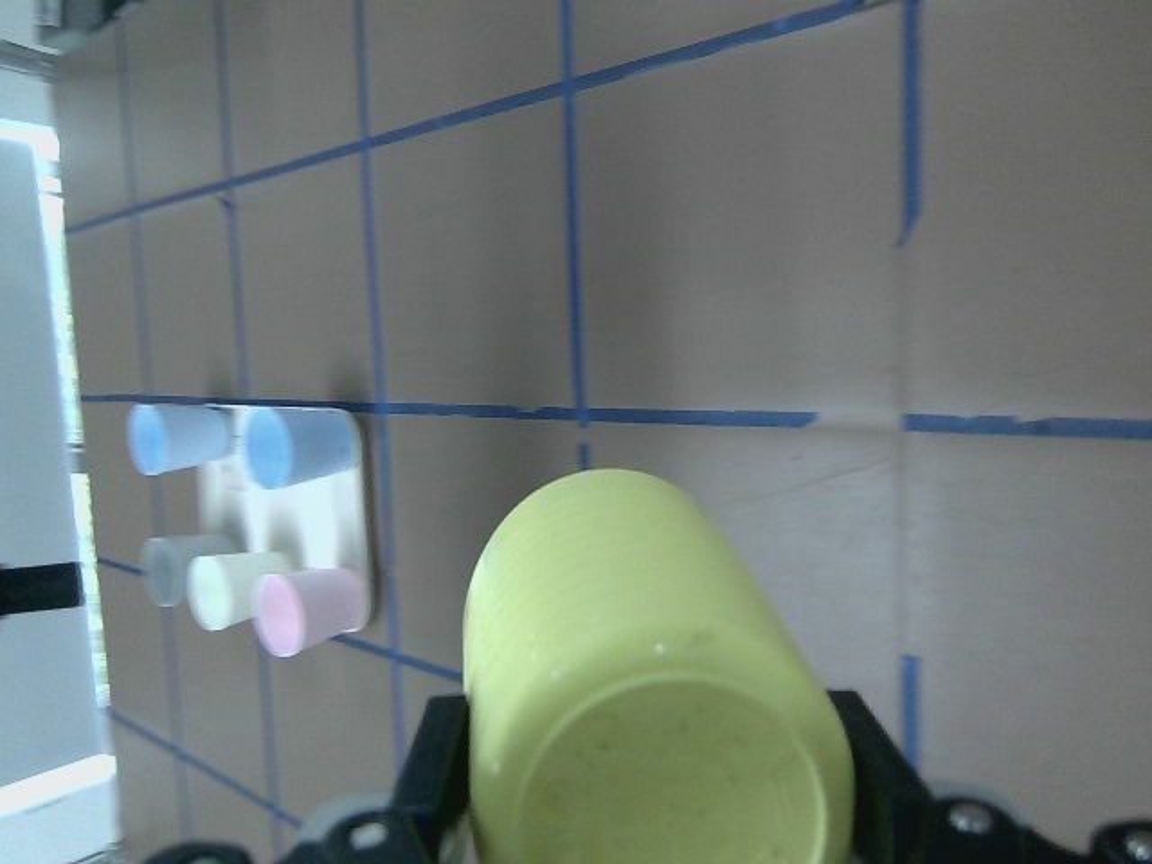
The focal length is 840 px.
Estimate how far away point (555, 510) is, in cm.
18.1
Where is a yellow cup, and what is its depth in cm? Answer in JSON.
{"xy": [657, 728], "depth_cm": 11.6}
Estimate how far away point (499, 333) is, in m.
0.70
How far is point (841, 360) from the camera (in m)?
0.52
